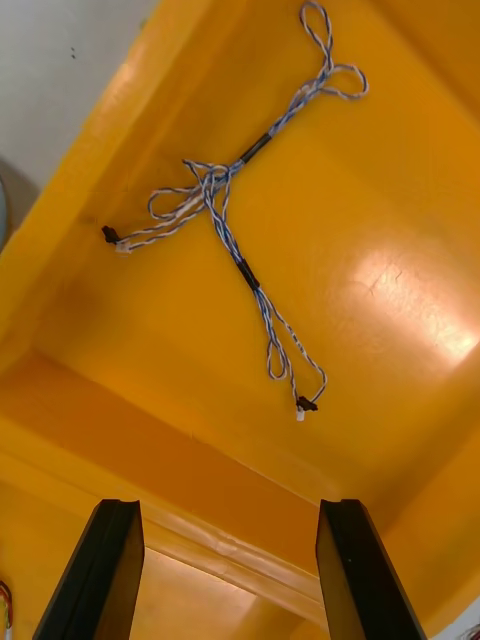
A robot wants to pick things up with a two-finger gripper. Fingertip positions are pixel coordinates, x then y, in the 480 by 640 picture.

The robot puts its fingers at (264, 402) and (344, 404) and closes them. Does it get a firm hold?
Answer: Yes

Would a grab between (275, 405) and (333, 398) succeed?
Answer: Yes

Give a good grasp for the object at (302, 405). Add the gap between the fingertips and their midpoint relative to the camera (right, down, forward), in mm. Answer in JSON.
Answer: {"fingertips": [[280, 420], [327, 392]], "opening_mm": 37, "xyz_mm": [49, 59, 268]}

